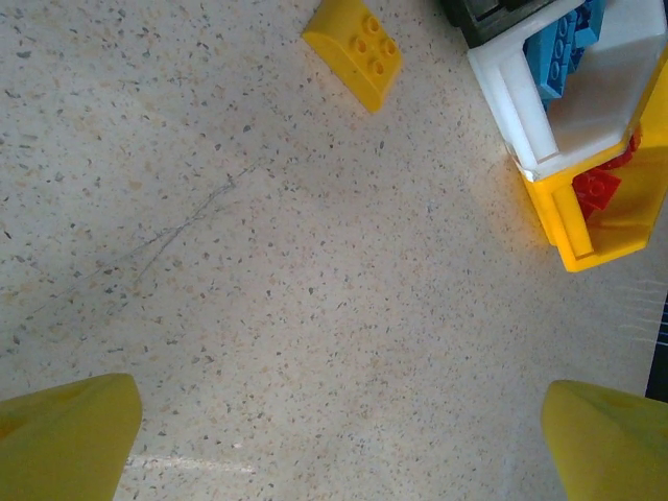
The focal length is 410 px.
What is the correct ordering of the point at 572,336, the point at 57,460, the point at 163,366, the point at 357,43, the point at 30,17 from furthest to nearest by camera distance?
the point at 572,336 → the point at 357,43 → the point at 163,366 → the point at 30,17 → the point at 57,460

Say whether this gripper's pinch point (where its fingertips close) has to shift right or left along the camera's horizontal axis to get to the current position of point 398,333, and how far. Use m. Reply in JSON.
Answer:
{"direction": "right", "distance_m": 0.044}

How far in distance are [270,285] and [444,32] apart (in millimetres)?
222

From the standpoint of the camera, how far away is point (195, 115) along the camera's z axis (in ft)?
0.625

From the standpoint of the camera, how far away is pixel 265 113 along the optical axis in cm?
21.3

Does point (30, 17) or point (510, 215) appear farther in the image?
point (510, 215)

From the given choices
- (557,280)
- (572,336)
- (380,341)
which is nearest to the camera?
(380,341)

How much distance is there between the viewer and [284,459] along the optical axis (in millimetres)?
238

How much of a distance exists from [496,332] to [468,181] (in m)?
0.144

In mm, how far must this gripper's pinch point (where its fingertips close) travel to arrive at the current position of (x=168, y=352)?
128

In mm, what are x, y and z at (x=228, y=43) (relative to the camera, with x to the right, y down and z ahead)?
(-52, -101, 197)

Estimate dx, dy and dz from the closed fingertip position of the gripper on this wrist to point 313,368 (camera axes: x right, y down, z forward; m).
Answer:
(-0.014, 0.038, 0.153)

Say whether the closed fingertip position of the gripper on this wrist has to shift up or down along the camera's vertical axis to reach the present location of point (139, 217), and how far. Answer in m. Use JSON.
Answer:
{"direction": "up", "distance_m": 0.049}

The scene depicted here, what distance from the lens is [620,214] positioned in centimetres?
39.4

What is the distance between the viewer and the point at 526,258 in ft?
1.284

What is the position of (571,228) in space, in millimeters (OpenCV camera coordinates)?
(212, -19, 359)

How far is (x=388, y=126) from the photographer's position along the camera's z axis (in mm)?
267

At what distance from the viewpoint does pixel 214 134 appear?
7.75 inches

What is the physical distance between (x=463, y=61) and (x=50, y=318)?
31.1cm

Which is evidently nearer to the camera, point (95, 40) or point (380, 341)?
point (95, 40)

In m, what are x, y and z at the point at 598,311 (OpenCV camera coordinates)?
(0.339, 0.079, 0.516)

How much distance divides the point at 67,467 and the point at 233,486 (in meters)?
0.173

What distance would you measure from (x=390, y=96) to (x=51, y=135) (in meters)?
0.192

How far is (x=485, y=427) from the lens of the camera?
1.223 ft

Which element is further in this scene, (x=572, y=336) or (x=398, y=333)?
(x=572, y=336)

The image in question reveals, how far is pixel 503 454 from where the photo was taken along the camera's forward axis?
0.397 m

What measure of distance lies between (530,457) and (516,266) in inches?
8.63
